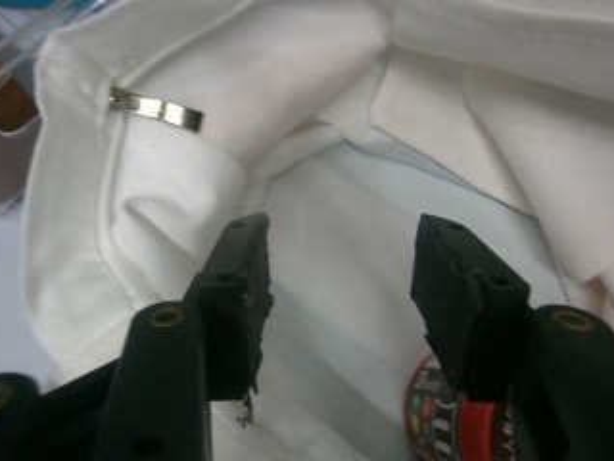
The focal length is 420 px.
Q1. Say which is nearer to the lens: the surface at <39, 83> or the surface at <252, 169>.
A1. surface at <39, 83>

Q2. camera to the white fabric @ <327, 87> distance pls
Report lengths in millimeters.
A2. 183

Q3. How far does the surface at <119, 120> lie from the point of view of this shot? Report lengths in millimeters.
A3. 165

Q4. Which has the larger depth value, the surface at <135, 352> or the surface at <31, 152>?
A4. surface at <31, 152>

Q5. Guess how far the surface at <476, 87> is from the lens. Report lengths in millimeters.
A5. 208

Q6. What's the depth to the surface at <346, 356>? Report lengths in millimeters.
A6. 201

